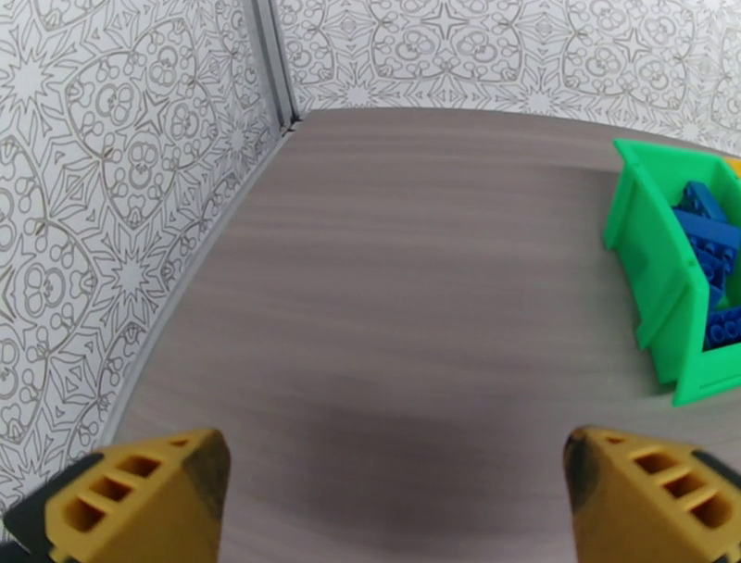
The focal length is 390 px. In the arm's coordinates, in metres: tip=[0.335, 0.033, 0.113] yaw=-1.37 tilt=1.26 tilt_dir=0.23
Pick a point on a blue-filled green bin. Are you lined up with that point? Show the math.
Blue-filled green bin: at (658, 268)
Where the gripper would land if lowered straight down: (407, 512)
Error right in the picture ≈ 0.159 m
Error up in the picture ≈ 0.105 m
Picture right, in the arm's axes = (cos(yaw), sin(yaw)) = (cos(-1.37), sin(-1.37)) = (0.199, -0.980)
Picture up, in the arm's axes = (-sin(yaw), cos(yaw)) = (0.980, 0.199)
Move = error right · picture right + error up · picture up = 0.159 · (0.199, -0.980) + 0.105 · (0.980, 0.199) = (0.135, -0.135) m
Goal = tip + move = (0.335, 0.033) + (0.135, -0.135) = (0.470, -0.102) m
Distance to move = √(0.135² + (-0.135)²) = 0.191 m
Lined up (within 0.02 m)? 0.191 ≥ 0.02, so no
